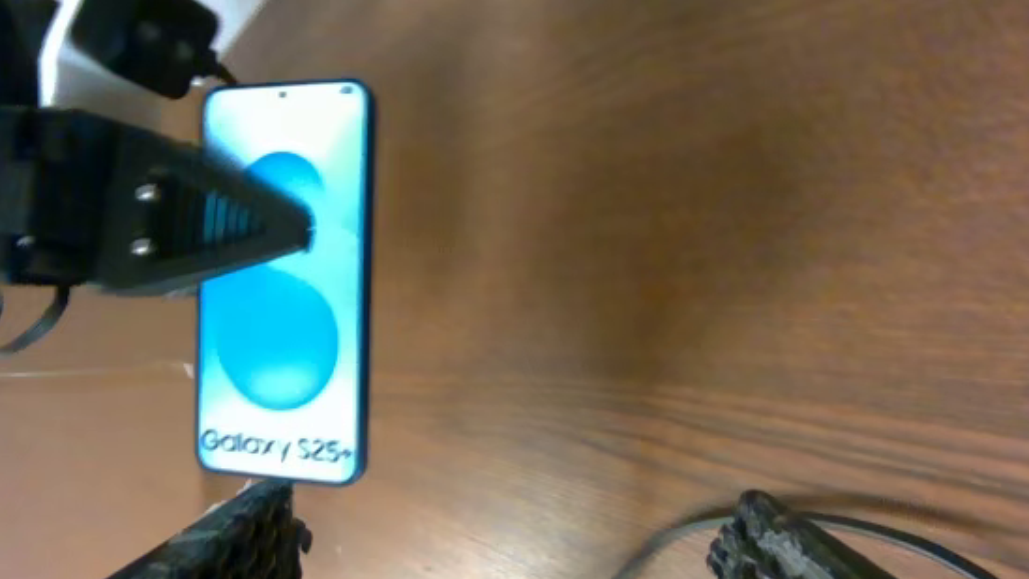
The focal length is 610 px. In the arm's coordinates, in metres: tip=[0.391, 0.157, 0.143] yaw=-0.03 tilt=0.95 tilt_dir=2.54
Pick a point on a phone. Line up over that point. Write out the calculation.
Phone: at (282, 345)
Spot straight below the gripper: (882, 412)
Offset right in the picture: about -0.169 m
Offset up in the picture: about 0.018 m
Picture right, in the arm's axes = (cos(yaw), sin(yaw)) = (cos(-0.03), sin(-0.03)) = (1.000, -0.030)
Picture up, in the arm's axes = (-sin(yaw), cos(yaw)) = (0.030, 1.000)
Move = offset right * picture right + offset up * picture up = -0.169 * (1.000, -0.030) + 0.018 * (0.030, 1.000) = (-0.168, 0.023) m
Target = tip + move = (0.391, 0.157) + (-0.168, 0.023) = (0.223, 0.180) m
Length of the move = sqrt((-0.168)^2 + 0.023^2) = 0.170 m
Already lined up (within 0.02 m)? 0.170 >= 0.02, so no
